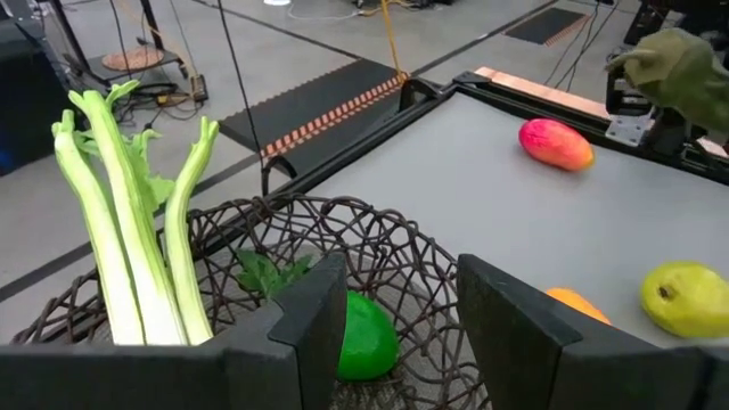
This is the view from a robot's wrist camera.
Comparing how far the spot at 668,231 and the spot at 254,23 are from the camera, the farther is the spot at 254,23.
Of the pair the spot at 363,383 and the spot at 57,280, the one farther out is the spot at 57,280.
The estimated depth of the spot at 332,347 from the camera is 0.08 m.
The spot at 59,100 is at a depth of 1.89 m.
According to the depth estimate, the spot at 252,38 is 3.31 m from the camera.
